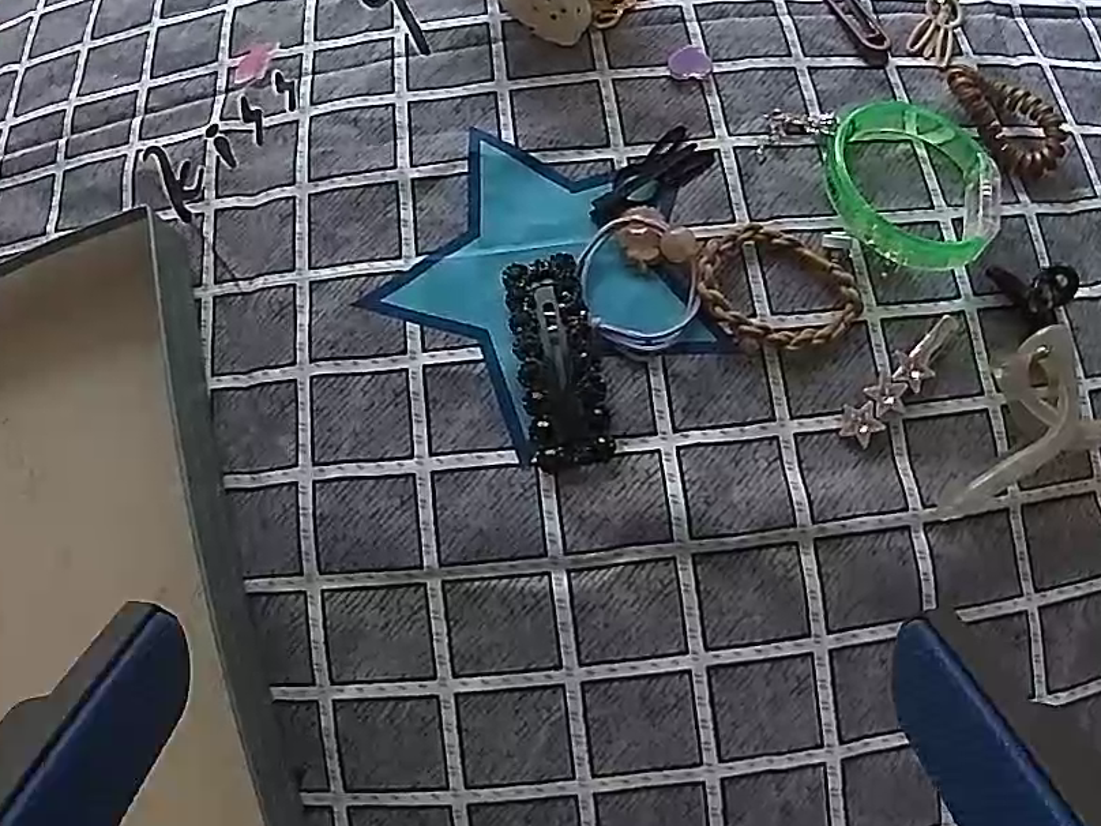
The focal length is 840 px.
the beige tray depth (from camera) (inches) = 11.9
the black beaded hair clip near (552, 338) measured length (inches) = 3.1
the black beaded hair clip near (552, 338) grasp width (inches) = 1.1
